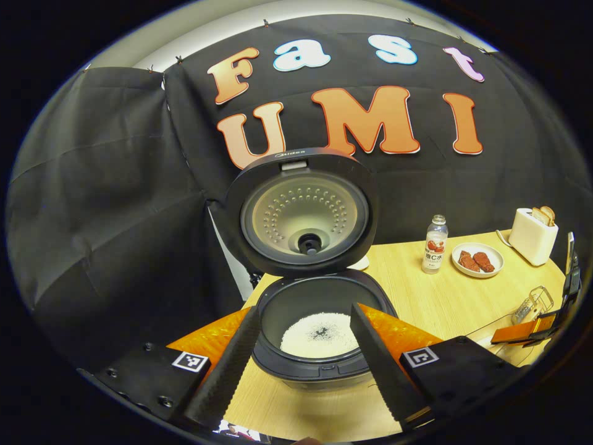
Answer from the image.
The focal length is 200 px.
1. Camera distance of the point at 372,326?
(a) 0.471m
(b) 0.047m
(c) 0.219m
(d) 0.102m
d
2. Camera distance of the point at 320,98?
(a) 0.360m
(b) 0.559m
b
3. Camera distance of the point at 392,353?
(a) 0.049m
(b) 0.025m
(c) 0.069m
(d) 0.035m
c
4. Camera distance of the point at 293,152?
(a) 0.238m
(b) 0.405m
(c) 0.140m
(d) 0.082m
a
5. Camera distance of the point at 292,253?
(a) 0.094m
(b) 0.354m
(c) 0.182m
b
